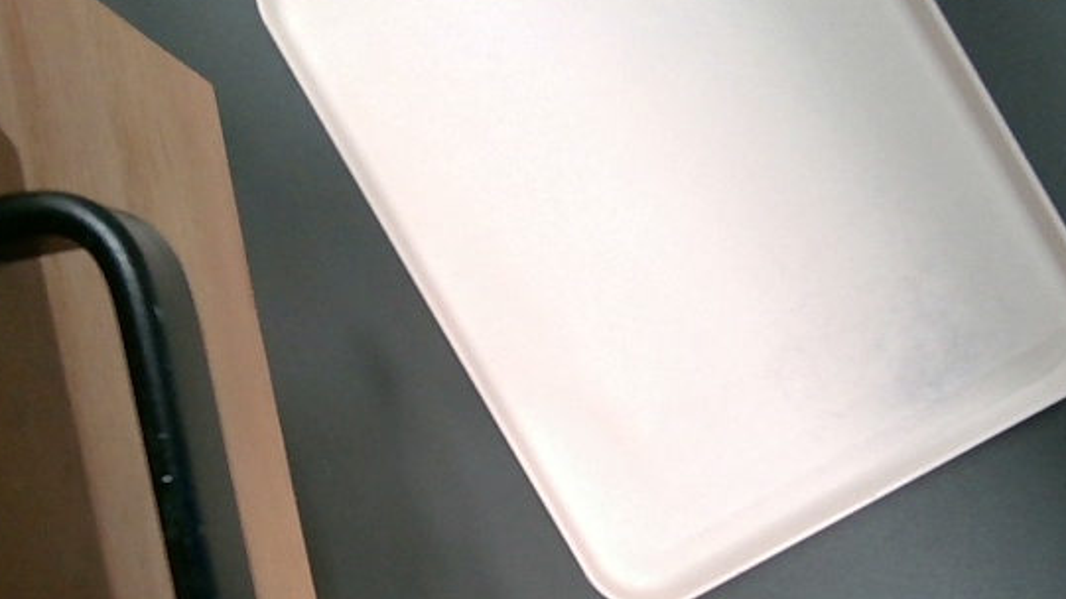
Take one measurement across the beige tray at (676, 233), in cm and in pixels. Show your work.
Actual size ≈ 27.1 cm
Edge pixels: (429, 307), (938, 11)
Apparent size = √((938 - 429)² + (307 - 11)²) = 589 px
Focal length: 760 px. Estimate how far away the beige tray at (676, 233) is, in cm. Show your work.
Distance = focal length × actual size / apparent size = 760 × 27.1 / 589 = 35.0 cm
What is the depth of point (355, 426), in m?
0.386
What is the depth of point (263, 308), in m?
0.386
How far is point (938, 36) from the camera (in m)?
0.342
